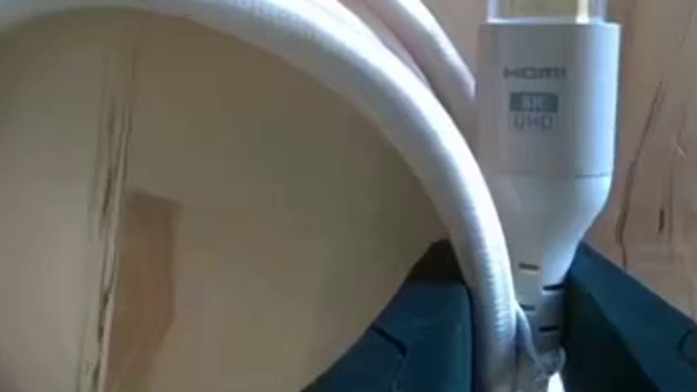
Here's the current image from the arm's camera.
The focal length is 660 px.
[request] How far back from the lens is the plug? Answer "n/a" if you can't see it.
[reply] Roughly 8.3 centimeters from the viewpoint.
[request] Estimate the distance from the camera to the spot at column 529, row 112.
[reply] Roughly 8.5 centimeters.
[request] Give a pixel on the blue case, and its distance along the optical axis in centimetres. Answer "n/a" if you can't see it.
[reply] n/a
